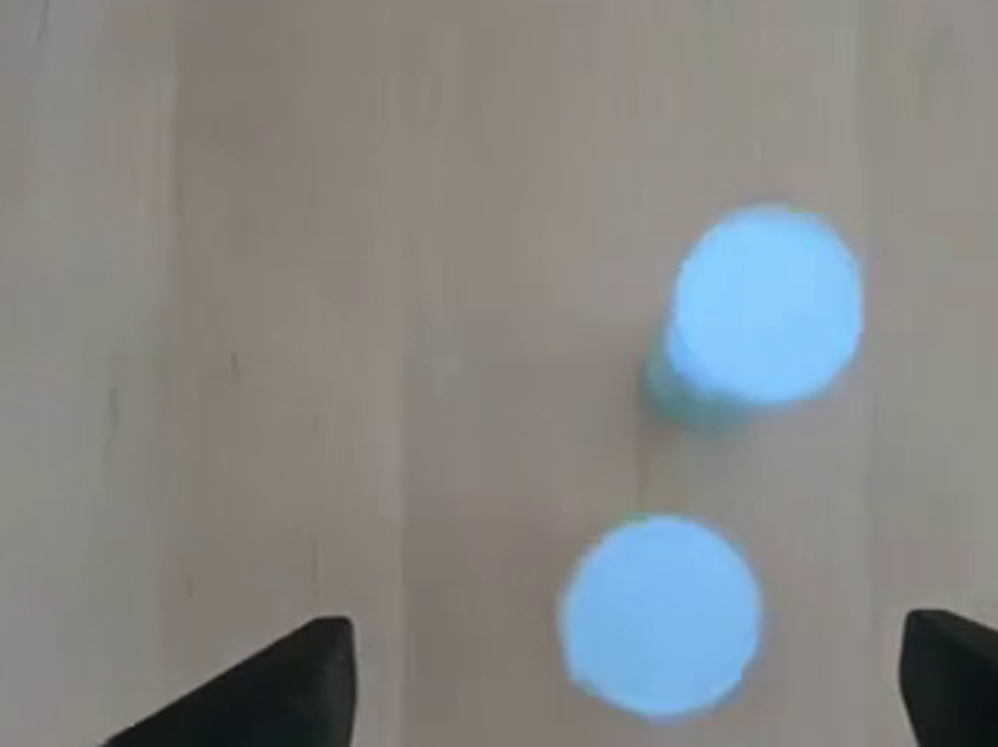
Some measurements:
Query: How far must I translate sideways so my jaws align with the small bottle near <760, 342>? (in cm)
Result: 1.8 centimeters to the right, roughly.
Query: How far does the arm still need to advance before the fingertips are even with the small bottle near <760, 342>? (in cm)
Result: Approx. 3.2 centimeters.
